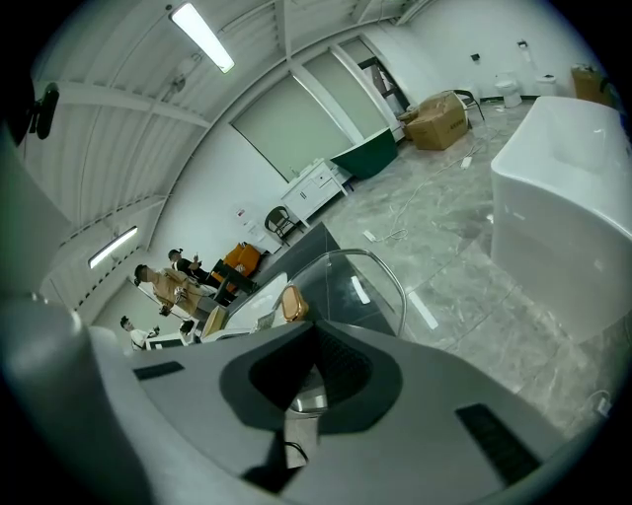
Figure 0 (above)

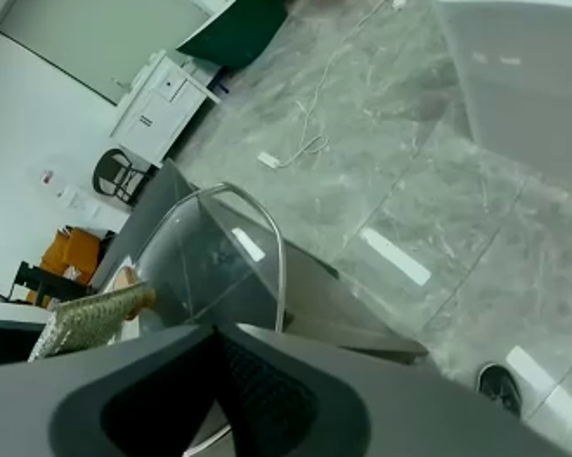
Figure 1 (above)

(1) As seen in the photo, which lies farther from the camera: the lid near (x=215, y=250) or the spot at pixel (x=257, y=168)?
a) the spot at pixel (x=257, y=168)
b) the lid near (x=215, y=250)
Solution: a
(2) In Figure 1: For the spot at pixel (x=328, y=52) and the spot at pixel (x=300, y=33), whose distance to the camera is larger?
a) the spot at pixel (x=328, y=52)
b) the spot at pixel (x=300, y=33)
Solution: b
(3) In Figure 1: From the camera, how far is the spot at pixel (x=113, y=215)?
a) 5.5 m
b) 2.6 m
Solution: b
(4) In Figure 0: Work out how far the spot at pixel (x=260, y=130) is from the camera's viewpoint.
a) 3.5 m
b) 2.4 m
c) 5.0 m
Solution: b
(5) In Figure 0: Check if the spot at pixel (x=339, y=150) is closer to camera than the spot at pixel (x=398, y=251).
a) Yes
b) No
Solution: b
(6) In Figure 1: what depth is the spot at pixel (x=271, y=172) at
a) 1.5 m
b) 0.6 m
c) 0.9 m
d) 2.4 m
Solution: a
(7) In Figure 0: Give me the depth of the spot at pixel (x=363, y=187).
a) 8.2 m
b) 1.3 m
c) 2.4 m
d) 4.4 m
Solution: c
